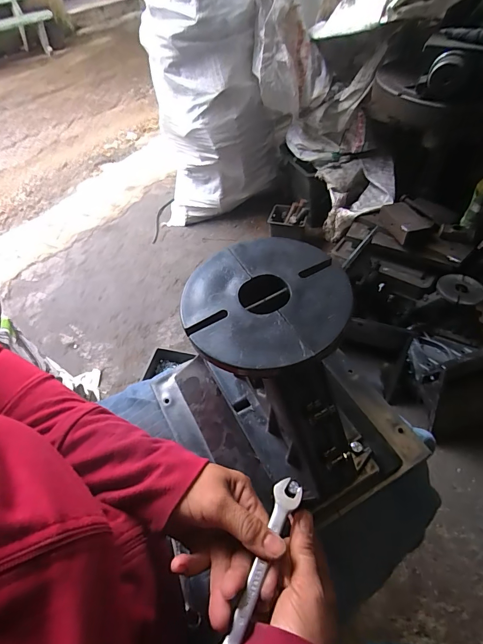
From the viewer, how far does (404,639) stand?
2.094ft

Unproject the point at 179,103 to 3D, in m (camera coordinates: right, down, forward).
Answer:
(-0.210, -0.738, 1.243)

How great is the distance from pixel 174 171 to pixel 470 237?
4.485ft

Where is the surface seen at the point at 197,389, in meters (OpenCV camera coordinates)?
(-0.054, 0.083, 0.443)

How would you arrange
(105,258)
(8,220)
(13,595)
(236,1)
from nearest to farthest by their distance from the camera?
(13,595)
(236,1)
(105,258)
(8,220)

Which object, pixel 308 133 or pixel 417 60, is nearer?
pixel 417 60

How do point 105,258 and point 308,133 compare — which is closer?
point 308,133

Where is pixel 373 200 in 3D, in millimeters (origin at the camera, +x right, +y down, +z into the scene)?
(460, -423, 1267)

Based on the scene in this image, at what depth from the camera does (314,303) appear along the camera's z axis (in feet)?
0.803

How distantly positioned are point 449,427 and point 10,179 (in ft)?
8.669

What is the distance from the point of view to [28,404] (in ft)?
1.080

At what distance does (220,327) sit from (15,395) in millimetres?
222

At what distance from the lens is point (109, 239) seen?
1513mm

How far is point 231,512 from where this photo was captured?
278 mm

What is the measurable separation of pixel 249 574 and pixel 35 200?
2.236 metres

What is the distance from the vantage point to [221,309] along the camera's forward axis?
250 millimetres

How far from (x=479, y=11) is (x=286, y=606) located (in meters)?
1.068

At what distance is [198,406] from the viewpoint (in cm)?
43.6

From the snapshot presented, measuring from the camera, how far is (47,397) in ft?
1.114

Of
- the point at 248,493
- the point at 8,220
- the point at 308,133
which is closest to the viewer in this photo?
the point at 248,493

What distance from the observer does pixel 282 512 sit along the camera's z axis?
0.962 feet

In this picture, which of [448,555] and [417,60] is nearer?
[448,555]

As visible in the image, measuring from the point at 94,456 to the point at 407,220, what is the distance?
113.6cm
